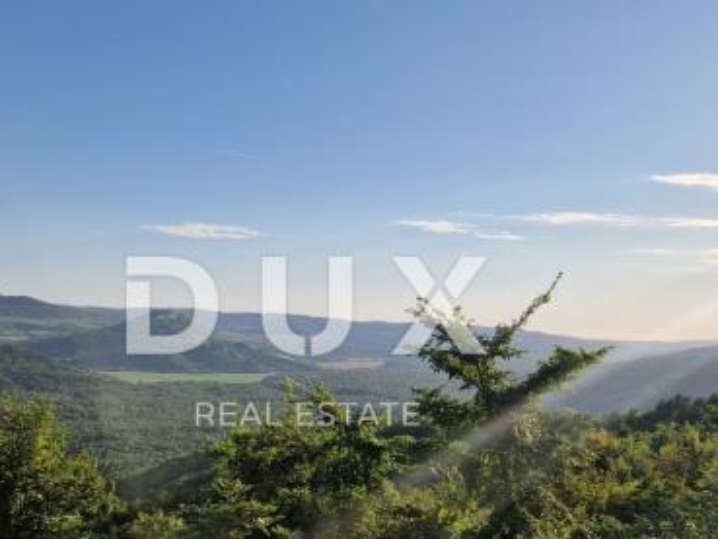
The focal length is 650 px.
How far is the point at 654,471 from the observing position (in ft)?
91.0

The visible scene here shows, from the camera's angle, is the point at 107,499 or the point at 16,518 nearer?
the point at 16,518

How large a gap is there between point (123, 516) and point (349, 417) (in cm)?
577

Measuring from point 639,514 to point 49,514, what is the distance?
627 inches

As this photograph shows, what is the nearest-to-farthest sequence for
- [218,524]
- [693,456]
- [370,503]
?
[218,524], [370,503], [693,456]

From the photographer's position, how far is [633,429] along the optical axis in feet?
177

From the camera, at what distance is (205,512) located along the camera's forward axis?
10.9m

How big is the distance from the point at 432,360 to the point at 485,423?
218cm

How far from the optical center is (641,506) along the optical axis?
65.7 ft

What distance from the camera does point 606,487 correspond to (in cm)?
2092

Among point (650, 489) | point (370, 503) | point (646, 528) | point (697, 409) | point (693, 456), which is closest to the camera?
point (370, 503)

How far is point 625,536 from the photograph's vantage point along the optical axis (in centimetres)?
1561

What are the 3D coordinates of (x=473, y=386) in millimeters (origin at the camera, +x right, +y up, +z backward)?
(3009, -3137, -17246)

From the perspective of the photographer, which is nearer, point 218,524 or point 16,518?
point 218,524

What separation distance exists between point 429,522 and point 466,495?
7.45 feet

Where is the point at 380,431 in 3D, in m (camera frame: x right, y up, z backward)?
(0.49, -3.93, -15.42)

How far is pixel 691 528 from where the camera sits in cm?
1456

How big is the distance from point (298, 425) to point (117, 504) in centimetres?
698

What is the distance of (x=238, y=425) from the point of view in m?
14.1

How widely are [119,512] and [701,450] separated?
25.2 metres

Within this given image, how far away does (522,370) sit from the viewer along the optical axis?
19.1 metres

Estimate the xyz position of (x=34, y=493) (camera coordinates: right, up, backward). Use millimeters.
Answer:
(-8062, -5521, -14922)

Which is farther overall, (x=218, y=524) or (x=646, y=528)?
(x=646, y=528)
